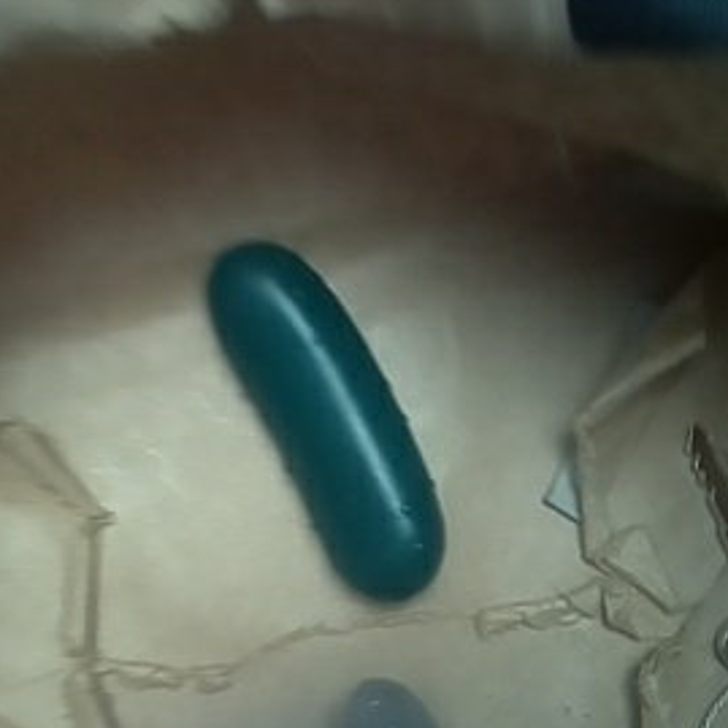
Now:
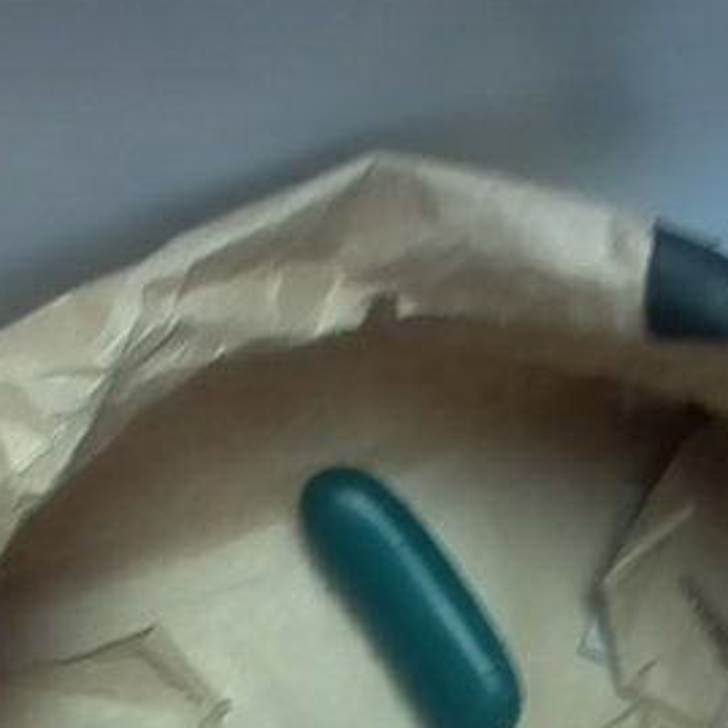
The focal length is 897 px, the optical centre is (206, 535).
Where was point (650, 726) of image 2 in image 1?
[616, 603]
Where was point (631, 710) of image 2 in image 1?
[595, 581]
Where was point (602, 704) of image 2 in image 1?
[559, 570]
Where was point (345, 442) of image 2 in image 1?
[275, 213]
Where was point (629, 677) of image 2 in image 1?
[596, 542]
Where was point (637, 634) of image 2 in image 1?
[617, 492]
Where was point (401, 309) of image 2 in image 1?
[268, 6]
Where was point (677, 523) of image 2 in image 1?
[683, 356]
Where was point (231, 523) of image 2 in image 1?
[130, 305]
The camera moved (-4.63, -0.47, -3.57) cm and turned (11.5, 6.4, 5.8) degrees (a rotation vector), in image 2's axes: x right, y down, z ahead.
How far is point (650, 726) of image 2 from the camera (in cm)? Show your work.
In image 1: (616, 603)
Lens distortion: too large to triangulate
Depth ≈ 22.9 cm
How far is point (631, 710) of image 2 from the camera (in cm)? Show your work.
In image 1: (595, 581)
Lens distortion: too large to triangulate
Depth ≈ 22.9 cm
